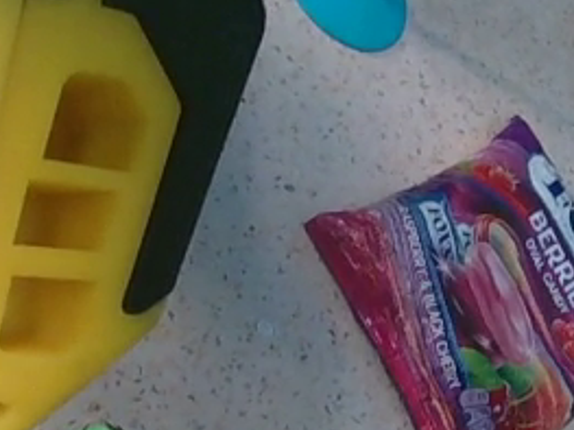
distance camera to the spot at (520,304) (centimeters): 37.5
camera depth of the spot at (182,5) (centimeters): 8.9
direct distance the spot at (182,5)–the spot at (540,160) (centimeters): 35.5
the spot at (568,321) depth (centimeters): 38.9
the spot at (540,160) depth (from camera) (centimeters): 42.1
nearest to cam (the spot at (522,193)|the spot at (293,407)): spot at (293,407)
distance the spot at (520,304) to the spot at (568,321) (centimeters): 2.9
